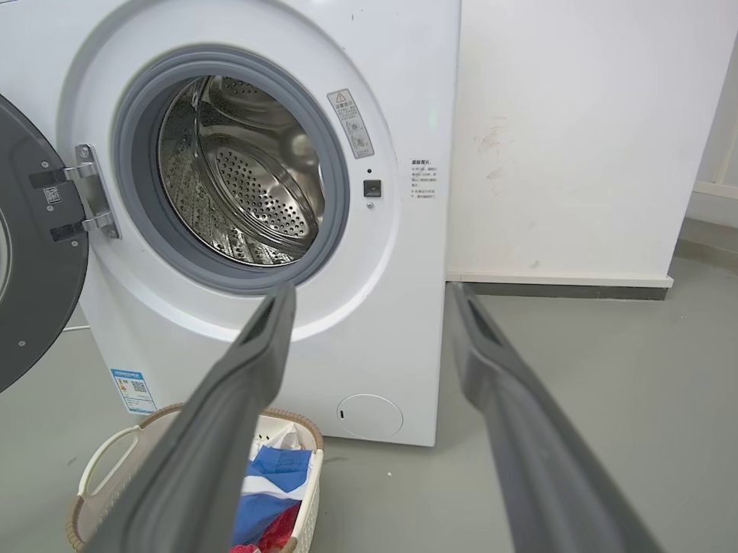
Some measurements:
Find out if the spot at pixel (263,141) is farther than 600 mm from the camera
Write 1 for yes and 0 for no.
1
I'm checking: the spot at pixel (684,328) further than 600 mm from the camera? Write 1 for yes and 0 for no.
1
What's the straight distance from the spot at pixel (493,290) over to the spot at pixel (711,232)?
847 mm
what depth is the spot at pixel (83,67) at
469 mm
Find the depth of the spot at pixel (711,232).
1307 mm
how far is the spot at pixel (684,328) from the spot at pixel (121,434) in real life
1244 mm
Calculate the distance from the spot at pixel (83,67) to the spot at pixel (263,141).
408 mm
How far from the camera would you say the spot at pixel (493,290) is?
1170 mm
